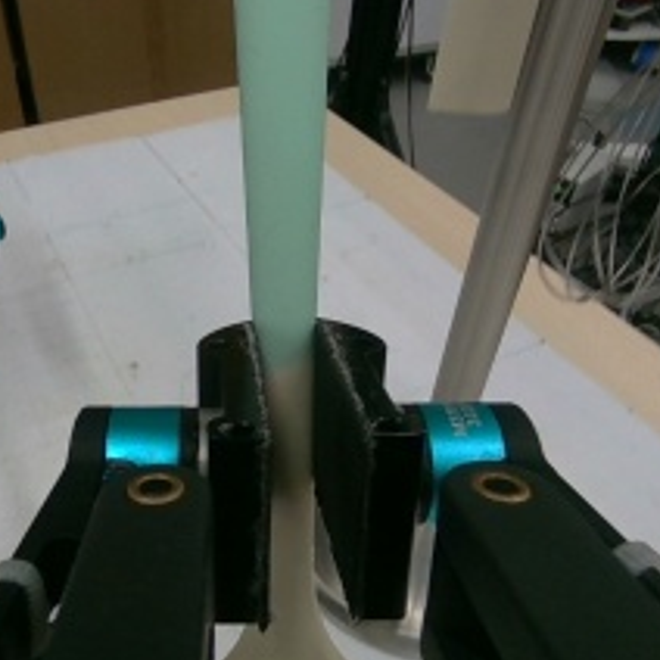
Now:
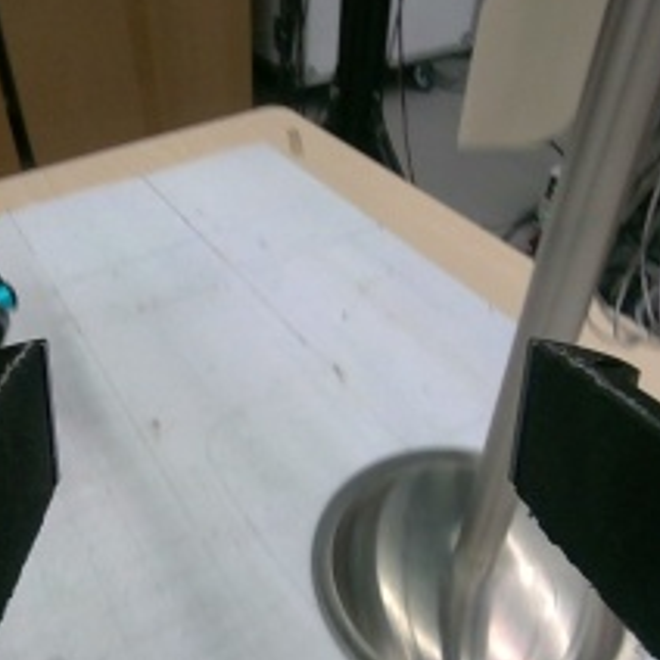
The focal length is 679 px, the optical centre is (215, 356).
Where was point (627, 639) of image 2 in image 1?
hidden
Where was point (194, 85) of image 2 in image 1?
[205, 60]
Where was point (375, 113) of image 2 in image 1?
[381, 99]
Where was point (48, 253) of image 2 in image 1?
[43, 203]
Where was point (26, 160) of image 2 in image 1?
[30, 118]
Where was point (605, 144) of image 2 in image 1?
[544, 96]
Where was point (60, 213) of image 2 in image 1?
[58, 166]
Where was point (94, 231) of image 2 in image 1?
[90, 185]
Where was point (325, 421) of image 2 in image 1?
hidden
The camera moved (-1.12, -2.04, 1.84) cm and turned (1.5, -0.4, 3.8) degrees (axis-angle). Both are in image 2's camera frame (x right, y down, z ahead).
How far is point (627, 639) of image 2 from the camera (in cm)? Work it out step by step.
Match in image 1: hidden, so can't triangulate
Depth ≈ 28.2 cm
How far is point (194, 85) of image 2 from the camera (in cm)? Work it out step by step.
Match in image 1: (205, 60)
Lens distortion: small
With the camera's turn undone = (205, 60) rotated by (-1.5, 0.4, -3.8) degrees = (191, 82)
Shift in x = 191 - 194 = -3 px, too small to triangulate
Depth ≈ 212.7 cm
